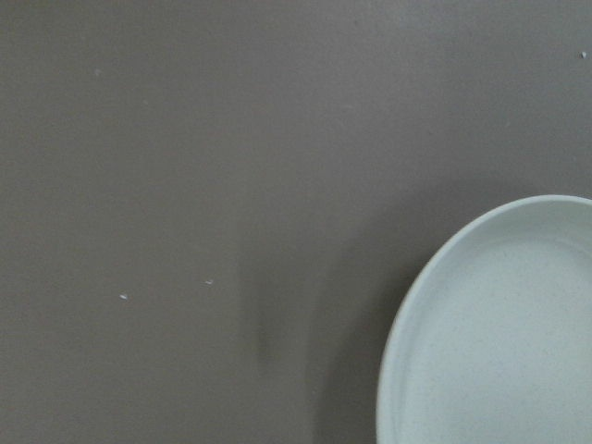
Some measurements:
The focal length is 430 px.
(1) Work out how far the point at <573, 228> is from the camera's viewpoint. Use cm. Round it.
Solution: about 23 cm
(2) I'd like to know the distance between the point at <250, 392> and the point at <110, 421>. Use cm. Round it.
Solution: about 6 cm
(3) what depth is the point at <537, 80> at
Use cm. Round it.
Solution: about 25 cm
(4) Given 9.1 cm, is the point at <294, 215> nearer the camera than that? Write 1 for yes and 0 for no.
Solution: 0
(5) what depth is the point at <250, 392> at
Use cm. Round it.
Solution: about 20 cm
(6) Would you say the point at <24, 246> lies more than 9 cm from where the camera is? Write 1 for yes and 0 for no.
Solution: 1
